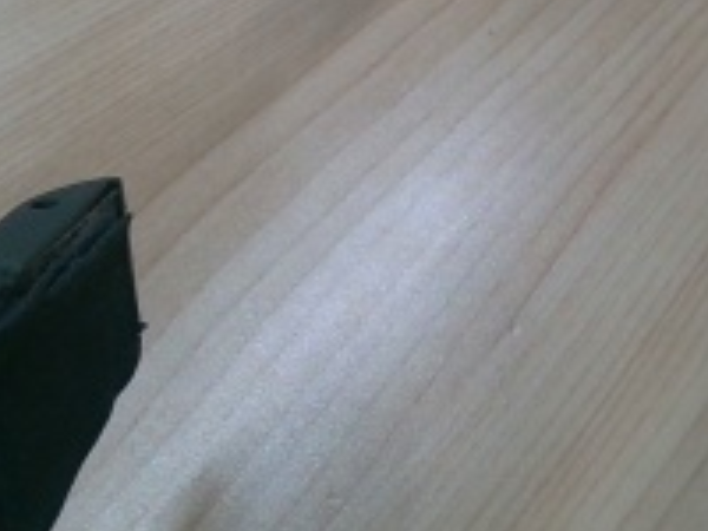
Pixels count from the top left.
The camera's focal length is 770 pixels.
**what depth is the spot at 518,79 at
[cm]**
Approximately 19.0 centimeters.

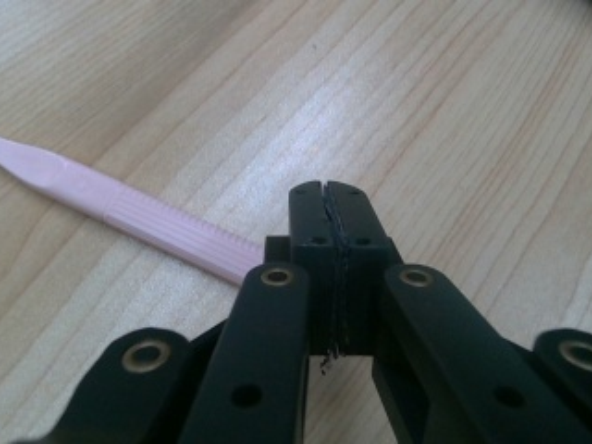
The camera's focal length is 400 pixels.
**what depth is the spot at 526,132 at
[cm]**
Approximately 13.9 centimeters.

